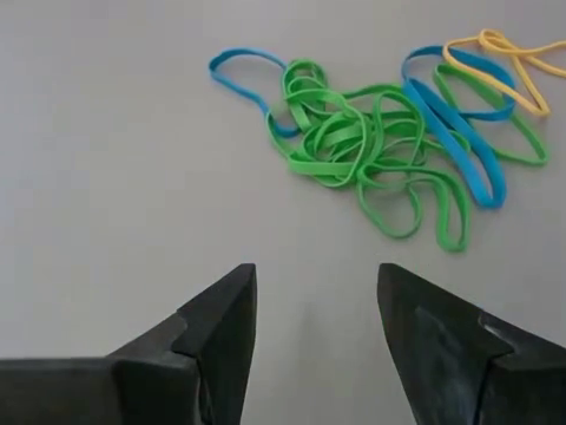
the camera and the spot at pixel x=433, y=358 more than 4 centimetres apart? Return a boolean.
True

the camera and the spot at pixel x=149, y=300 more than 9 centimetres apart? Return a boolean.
True

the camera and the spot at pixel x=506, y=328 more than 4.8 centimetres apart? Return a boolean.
True

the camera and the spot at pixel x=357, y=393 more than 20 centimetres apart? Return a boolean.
False

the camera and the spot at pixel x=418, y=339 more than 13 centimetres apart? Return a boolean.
False

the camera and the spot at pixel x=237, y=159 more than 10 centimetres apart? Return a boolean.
True

